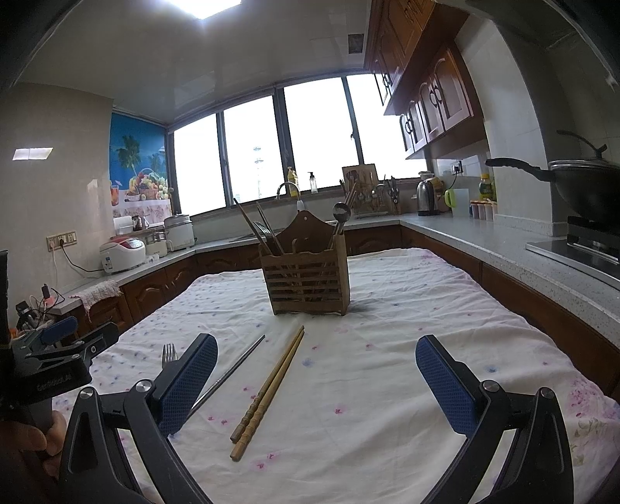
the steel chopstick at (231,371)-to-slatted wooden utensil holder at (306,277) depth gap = 0.13 meters
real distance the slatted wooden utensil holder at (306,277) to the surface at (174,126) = 2.79 meters
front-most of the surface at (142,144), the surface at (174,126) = The surface at (142,144)
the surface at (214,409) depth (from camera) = 0.21 meters
